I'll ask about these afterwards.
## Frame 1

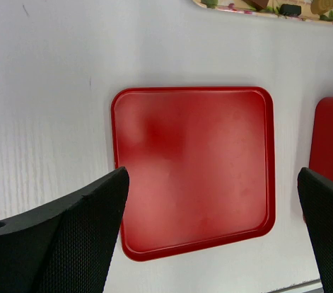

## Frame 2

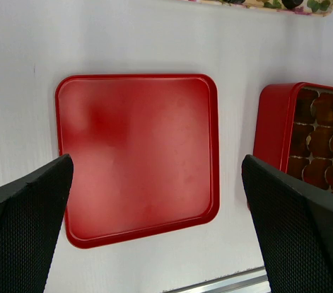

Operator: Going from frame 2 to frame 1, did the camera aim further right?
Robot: no
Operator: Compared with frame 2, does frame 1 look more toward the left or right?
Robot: left
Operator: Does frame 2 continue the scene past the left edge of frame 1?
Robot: no
